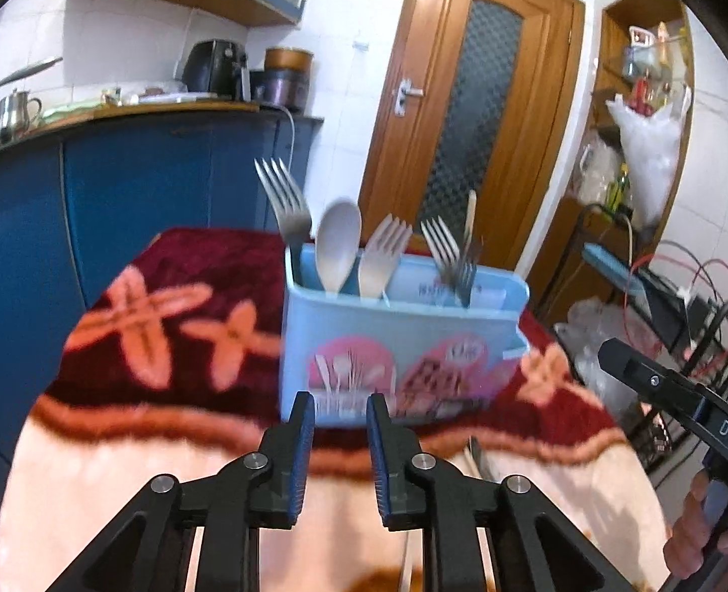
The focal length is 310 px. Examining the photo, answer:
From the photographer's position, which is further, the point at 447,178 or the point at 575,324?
the point at 447,178

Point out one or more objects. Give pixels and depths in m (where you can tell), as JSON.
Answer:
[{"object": "wooden chopstick", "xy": [471, 214]}, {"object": "light blue utensil holder", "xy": [400, 349], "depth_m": 0.176}, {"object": "beige spoon", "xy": [338, 244], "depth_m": 0.192}, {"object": "blanket-covered table", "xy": [119, 472], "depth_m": 0.122}, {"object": "wooden door", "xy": [471, 118], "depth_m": 1.171}]

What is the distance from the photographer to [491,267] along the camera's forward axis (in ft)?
4.89

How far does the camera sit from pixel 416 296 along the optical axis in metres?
0.23

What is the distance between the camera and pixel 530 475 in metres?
0.19

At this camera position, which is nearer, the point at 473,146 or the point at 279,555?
the point at 279,555

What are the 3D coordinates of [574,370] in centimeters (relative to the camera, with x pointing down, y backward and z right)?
(11.8, -42.9, 36.2)

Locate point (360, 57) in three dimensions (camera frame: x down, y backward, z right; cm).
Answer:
(-114.5, -116.5, 0.5)

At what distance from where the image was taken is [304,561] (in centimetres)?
11.8

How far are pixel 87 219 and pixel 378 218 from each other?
48.23 inches

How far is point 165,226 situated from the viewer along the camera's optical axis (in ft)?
2.19

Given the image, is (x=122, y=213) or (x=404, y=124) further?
(x=404, y=124)

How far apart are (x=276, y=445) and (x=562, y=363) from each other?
0.40 metres

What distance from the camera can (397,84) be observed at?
1.14 metres

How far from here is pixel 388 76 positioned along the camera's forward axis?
1.16m

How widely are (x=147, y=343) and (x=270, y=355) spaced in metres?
0.11

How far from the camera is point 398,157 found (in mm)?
1300

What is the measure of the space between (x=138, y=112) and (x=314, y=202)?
118.2cm
